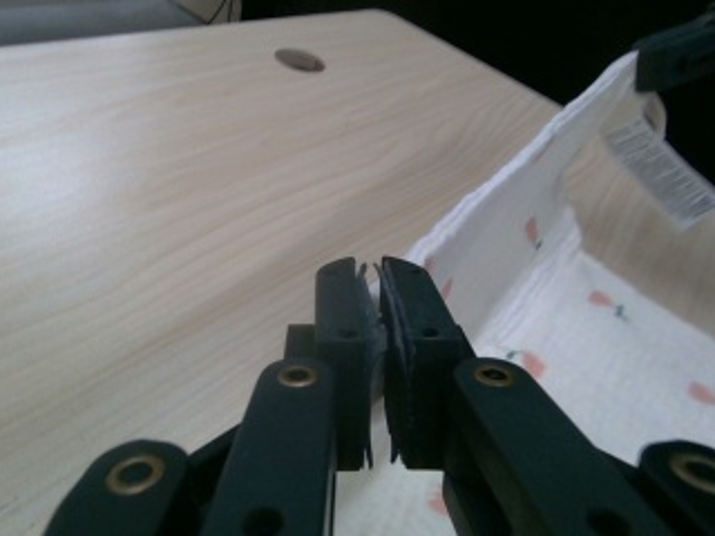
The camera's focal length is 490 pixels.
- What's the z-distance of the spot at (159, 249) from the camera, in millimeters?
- Depth: 244 mm.
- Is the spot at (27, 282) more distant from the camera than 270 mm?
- No.
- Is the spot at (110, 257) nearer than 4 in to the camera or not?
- No.
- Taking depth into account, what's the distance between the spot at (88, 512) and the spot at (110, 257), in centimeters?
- Straight line: 20.7 cm.
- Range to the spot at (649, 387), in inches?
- The camera is 11.2 in from the spot at (649, 387).
